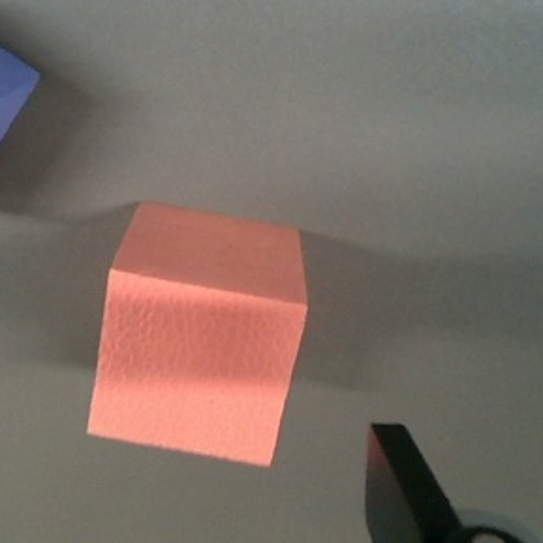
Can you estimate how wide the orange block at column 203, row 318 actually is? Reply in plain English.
A gripper closing on the orange block at column 203, row 318 needs an opening of about 2.3 inches.

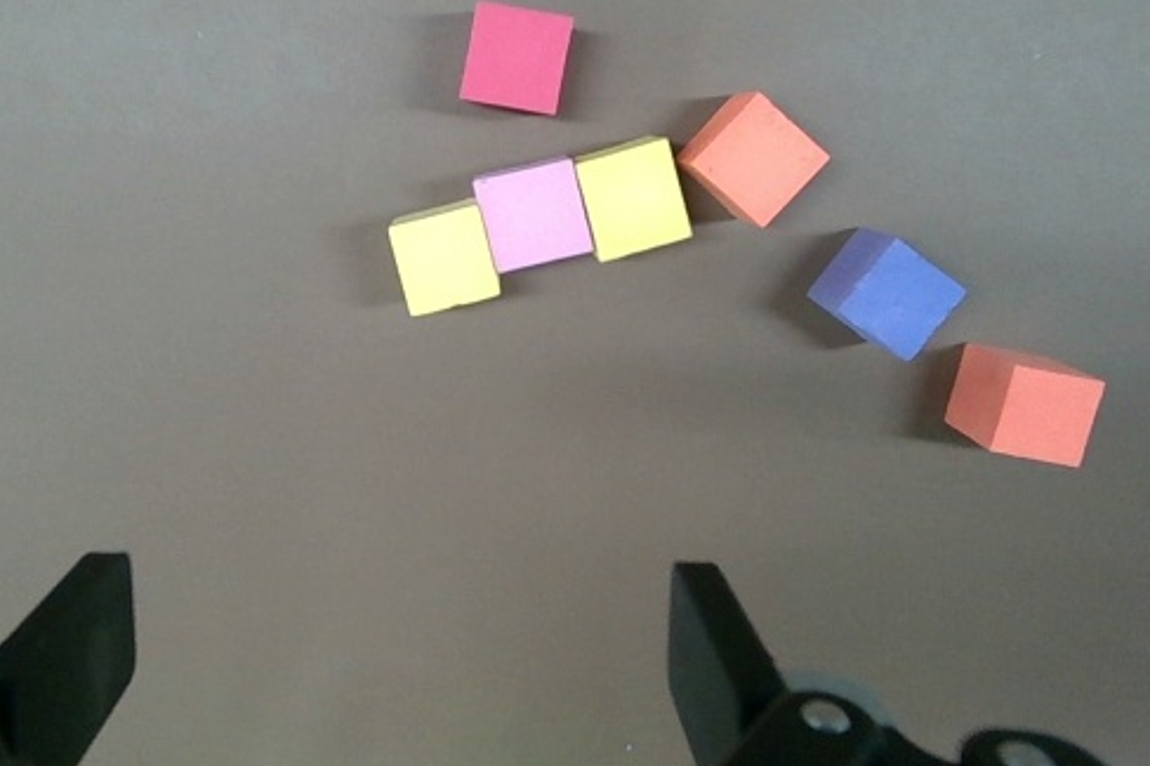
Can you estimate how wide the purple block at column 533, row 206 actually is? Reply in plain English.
A gripper closing on the purple block at column 533, row 206 needs an opening of about 2.4 inches.

